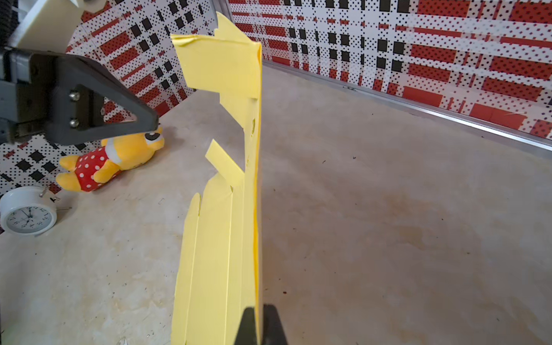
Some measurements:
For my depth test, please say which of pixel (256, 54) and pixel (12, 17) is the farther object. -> Pixel (12, 17)
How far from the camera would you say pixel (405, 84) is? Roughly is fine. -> About 52 centimeters
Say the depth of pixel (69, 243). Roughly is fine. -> About 45 centimeters
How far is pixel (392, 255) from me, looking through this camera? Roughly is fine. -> About 33 centimeters
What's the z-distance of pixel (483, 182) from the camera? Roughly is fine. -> About 37 centimeters
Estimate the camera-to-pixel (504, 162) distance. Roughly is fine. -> About 38 centimeters
